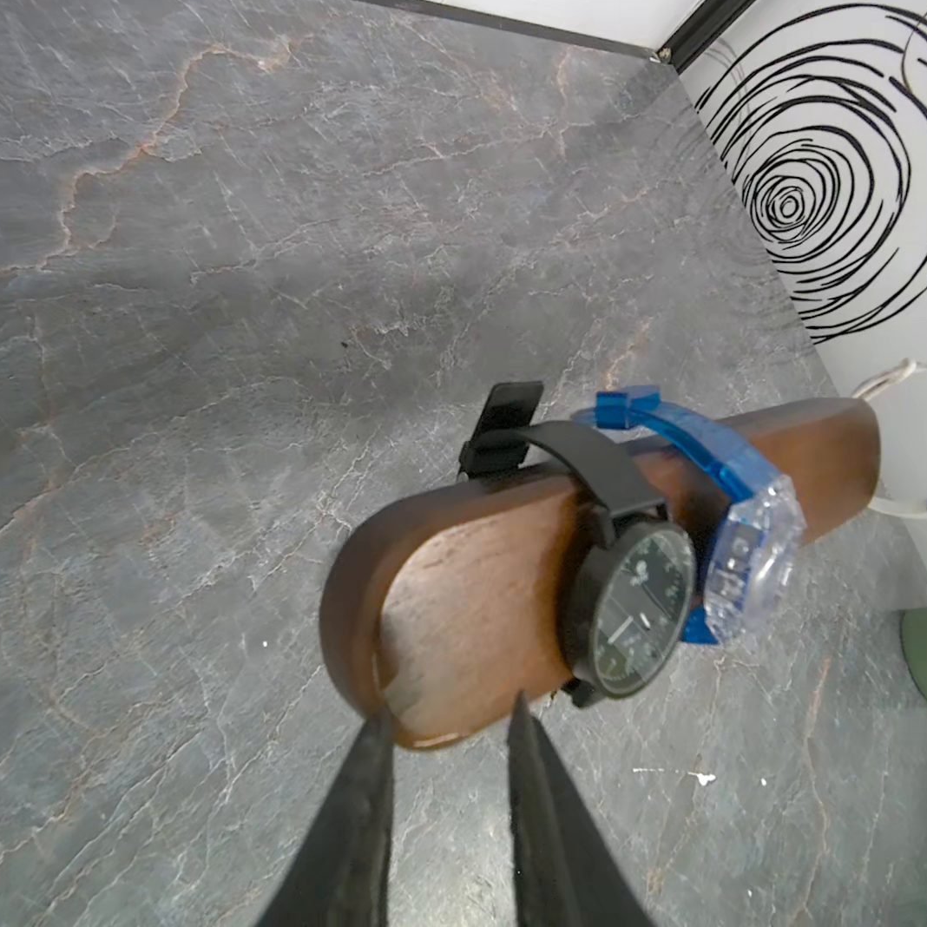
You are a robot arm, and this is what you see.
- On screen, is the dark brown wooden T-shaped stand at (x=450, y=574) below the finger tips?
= no
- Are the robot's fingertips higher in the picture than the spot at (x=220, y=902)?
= yes
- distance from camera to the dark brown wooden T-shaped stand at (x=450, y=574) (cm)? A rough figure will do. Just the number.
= 12
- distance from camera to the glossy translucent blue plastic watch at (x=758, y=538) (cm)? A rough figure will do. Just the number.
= 15
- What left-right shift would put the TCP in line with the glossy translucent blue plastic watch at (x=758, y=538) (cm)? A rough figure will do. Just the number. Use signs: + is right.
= +8
